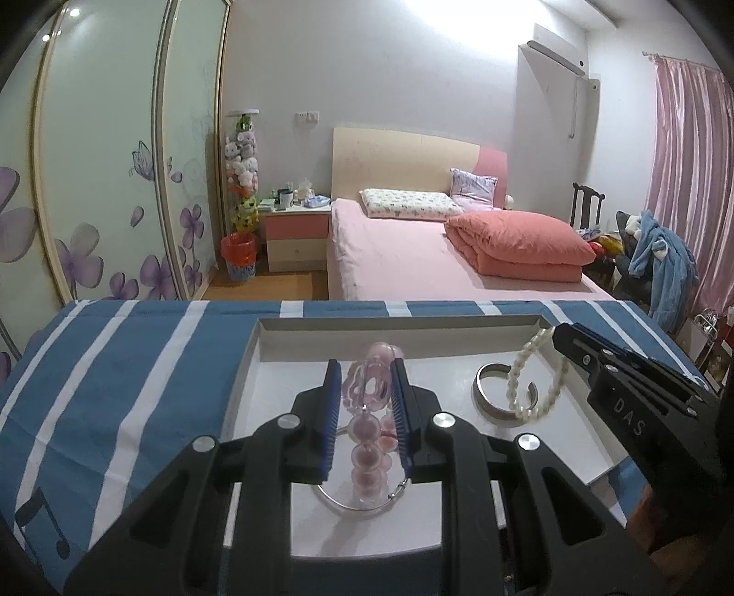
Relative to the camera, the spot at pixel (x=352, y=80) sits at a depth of 159.9 cm.
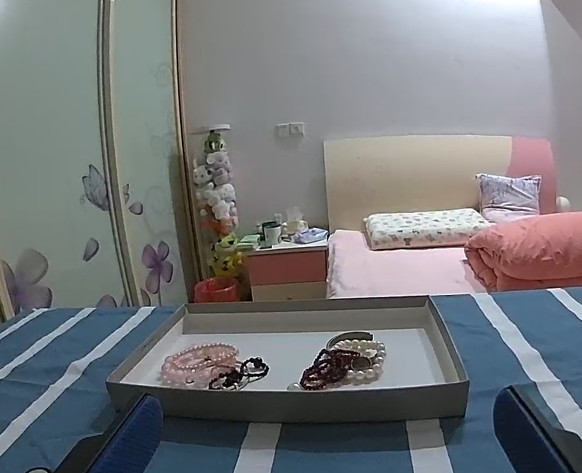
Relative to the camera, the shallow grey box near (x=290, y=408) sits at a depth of 29.8 cm.
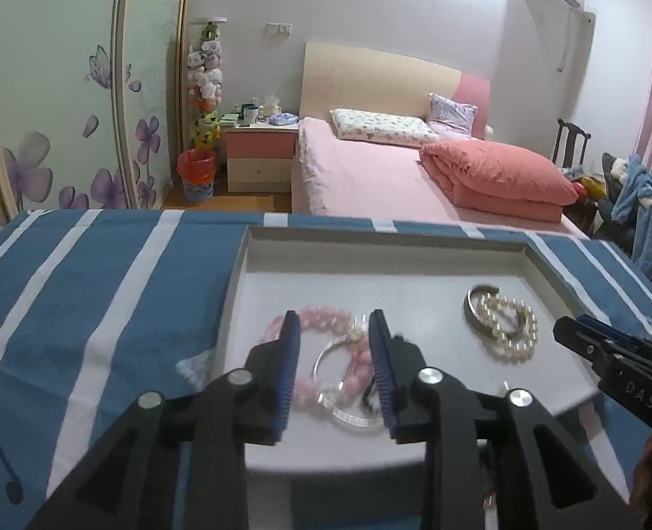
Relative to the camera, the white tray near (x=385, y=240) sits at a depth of 28.9 cm.
